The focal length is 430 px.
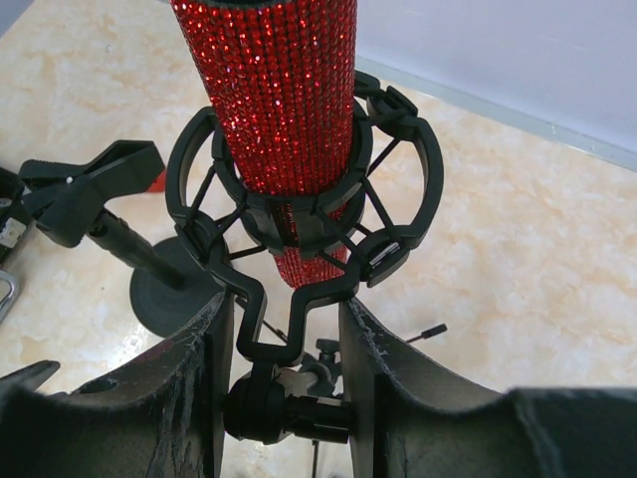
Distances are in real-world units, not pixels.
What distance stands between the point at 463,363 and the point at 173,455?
0.390 meters

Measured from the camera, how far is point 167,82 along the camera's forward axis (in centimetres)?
54.1

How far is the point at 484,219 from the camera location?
462mm

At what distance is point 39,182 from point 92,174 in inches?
1.29

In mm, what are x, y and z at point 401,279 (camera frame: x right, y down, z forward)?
(84, 41, 442)

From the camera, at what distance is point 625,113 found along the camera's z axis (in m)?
0.469

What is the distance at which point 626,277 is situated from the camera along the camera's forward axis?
43.6 cm

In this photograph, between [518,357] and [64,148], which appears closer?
[518,357]

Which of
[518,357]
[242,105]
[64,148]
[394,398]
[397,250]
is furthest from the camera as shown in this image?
[64,148]

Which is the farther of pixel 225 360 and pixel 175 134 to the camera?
pixel 175 134

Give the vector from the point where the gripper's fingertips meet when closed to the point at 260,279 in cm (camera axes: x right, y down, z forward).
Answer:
(-5.1, 2.0, 29.8)

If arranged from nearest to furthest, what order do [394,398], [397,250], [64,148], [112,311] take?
[394,398] < [397,250] < [112,311] < [64,148]

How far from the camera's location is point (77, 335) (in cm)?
43.2

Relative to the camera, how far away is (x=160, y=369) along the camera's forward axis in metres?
0.080

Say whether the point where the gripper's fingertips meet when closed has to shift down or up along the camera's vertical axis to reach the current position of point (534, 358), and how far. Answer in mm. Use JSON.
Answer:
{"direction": "down", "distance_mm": 91}

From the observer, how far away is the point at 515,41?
455 mm

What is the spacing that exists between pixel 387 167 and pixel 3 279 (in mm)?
429

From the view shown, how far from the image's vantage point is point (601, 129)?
50.0cm

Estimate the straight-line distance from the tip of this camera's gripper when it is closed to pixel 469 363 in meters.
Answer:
0.320

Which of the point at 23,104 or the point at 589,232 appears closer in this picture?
the point at 589,232

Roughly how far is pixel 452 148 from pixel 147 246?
1.129 ft

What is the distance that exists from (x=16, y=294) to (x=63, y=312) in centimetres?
5.6

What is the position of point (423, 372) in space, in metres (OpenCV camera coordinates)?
(0.020, 0.025, 0.081)

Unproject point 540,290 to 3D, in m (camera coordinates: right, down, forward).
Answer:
(0.220, 0.051, 0.435)

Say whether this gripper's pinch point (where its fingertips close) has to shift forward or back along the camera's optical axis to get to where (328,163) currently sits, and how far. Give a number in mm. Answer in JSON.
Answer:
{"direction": "back", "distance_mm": 29}

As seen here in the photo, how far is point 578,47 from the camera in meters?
0.429

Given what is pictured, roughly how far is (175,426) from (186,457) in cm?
1.1
